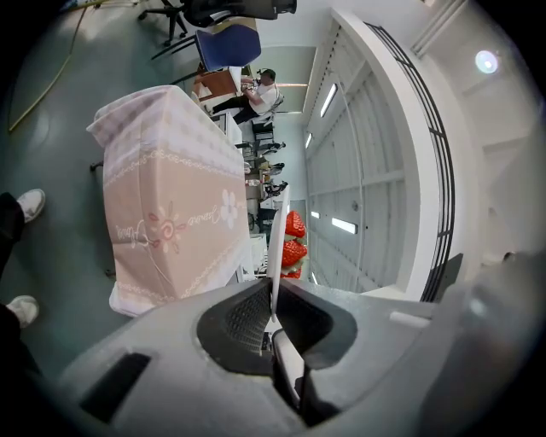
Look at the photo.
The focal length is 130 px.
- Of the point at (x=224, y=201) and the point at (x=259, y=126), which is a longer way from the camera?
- The point at (x=259, y=126).
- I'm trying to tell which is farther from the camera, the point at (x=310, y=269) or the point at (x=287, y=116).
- The point at (x=310, y=269).
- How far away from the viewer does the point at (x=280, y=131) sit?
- Approx. 4.54 metres.
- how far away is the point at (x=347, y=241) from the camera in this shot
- Approx. 3.21 metres.
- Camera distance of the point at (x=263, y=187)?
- Approx. 3.30 metres.
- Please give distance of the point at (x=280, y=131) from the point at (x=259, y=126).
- Approx. 0.88 metres.
